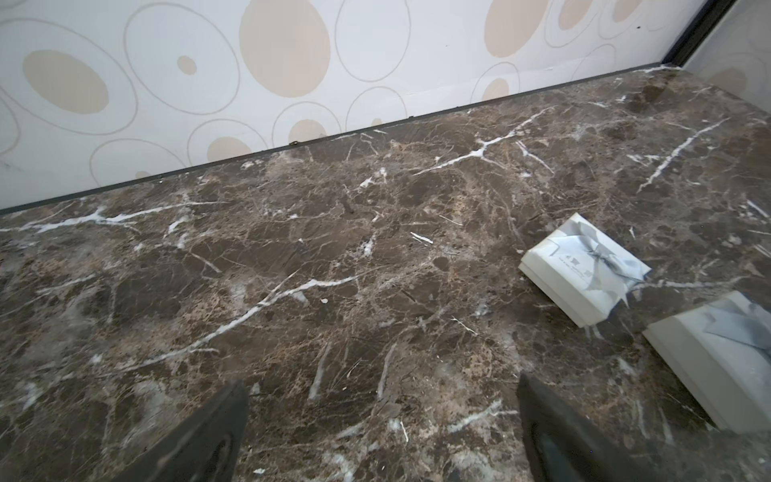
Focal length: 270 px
Ignoring sideways offset, the white box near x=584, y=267 is ahead of the fingertips along the tool axis by 134 mm.
Relative to the end effector, the white box falls on the right.
